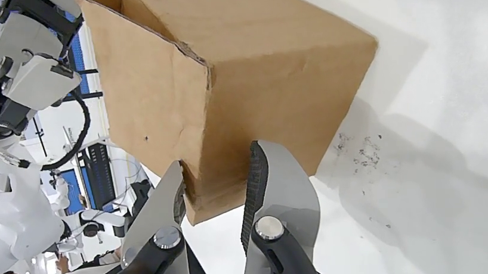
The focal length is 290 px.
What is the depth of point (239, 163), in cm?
11.3
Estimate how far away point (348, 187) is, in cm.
14.6
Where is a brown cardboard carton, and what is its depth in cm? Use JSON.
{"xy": [203, 70], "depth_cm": 8.1}
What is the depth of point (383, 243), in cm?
13.5
